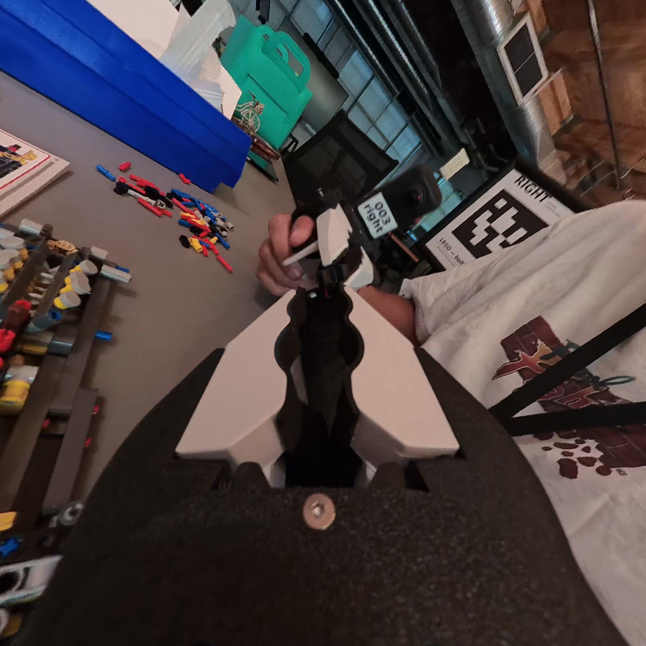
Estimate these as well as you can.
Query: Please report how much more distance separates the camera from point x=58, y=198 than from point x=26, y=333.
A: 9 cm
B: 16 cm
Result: A
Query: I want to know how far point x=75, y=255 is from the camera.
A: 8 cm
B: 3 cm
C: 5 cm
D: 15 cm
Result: D
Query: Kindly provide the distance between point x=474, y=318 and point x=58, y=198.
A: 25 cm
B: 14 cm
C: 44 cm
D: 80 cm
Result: C
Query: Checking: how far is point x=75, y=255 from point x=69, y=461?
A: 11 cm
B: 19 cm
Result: A
